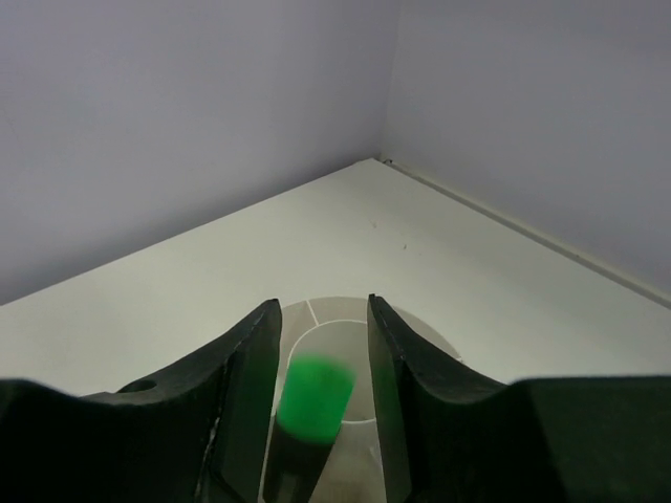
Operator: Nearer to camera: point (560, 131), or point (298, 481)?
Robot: point (298, 481)
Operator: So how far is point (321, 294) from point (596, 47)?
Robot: 37.8 centimetres
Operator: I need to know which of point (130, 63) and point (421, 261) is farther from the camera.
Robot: point (421, 261)
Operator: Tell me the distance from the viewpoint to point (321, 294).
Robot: 40.5 centimetres
